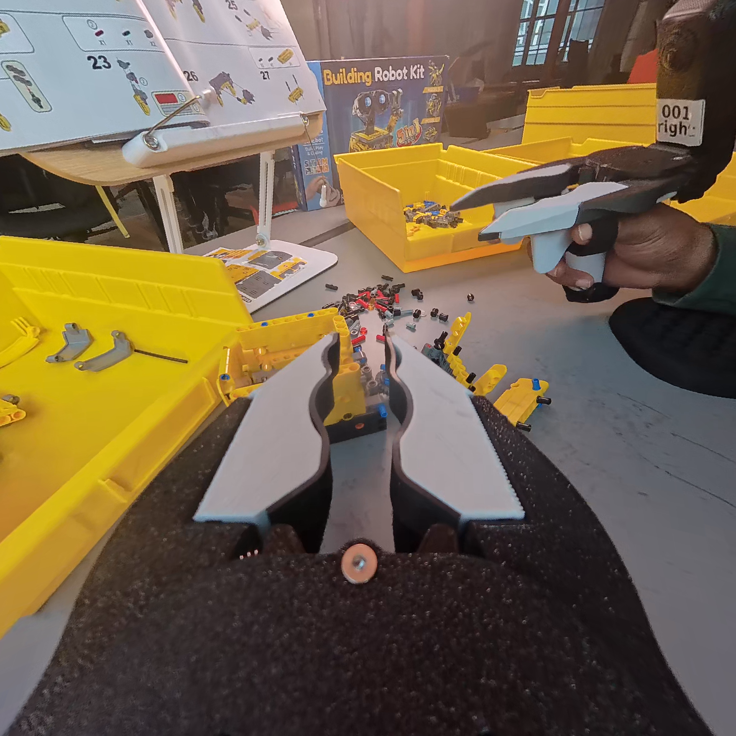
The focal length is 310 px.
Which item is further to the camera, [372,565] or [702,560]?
[702,560]

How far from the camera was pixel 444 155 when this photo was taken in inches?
22.63

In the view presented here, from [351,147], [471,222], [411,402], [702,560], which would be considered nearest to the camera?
[411,402]

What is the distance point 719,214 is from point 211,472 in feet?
2.15

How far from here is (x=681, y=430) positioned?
218 millimetres

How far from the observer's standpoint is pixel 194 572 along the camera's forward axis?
0.05 meters

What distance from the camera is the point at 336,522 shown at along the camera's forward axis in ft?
0.60

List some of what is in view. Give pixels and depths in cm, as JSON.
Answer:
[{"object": "grey table", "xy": [597, 458], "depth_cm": 20.6}, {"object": "yellow model", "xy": [346, 390], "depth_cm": 18.1}]

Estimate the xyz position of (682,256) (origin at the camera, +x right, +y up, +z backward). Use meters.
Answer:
(0.247, 0.088, -0.243)

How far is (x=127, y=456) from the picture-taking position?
168 millimetres

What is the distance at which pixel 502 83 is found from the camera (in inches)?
144.38

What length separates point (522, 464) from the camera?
0.244 feet

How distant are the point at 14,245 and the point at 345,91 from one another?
540 mm

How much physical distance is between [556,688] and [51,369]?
16.33 inches

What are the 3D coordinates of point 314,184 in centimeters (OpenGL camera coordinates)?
(-10.8, 36.7, -61.8)

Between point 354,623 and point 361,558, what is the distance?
0.01 metres

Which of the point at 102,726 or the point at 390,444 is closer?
the point at 102,726

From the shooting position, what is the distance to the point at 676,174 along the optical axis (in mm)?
215
